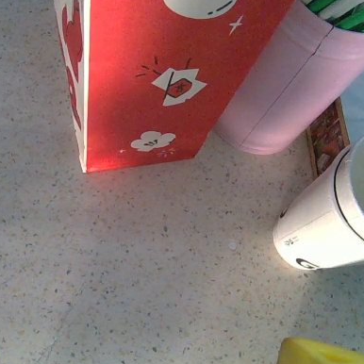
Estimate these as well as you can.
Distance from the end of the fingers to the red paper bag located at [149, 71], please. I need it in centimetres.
~17.5 centimetres
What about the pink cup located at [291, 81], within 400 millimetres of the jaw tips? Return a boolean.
true
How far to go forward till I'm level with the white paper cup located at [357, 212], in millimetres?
~134 millimetres
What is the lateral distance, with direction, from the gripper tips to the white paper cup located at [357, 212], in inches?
right by 5.3 inches
